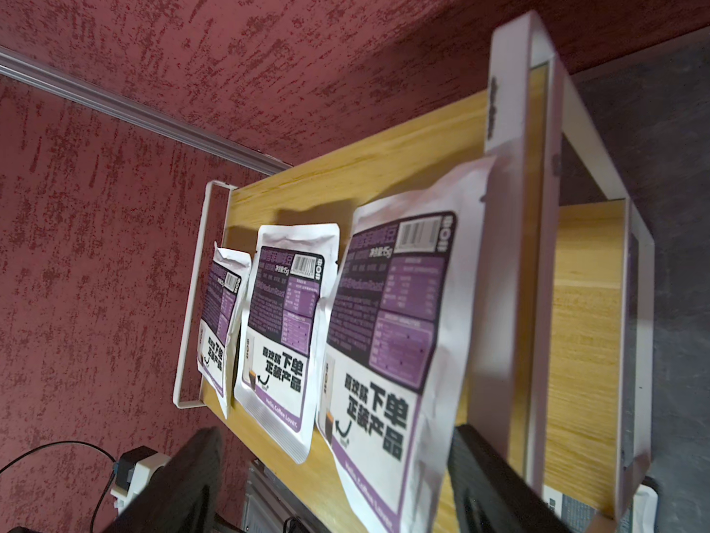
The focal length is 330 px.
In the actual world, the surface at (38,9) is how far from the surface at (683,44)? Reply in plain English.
My estimate is 77.8 centimeters.
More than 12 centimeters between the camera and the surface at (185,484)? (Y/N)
N.
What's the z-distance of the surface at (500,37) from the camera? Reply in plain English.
Maybe 11.3 centimeters.
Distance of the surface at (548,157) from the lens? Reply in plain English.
The surface at (548,157) sits about 11.9 centimeters away.
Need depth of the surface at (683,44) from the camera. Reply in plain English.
I'd estimate 36.3 centimeters.
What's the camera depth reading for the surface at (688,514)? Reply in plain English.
That's 31.9 centimeters.
